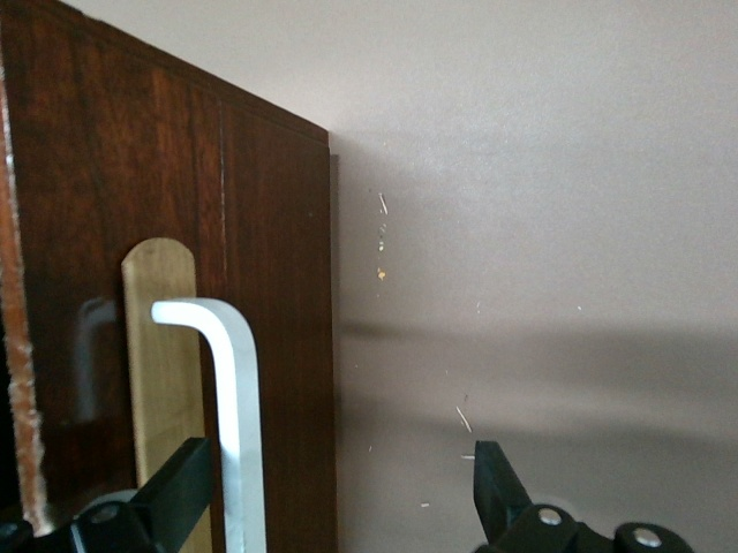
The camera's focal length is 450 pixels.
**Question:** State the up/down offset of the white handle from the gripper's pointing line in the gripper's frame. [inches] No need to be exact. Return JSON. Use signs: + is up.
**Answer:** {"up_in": 2}

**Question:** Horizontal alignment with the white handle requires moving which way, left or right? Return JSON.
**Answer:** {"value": "left"}

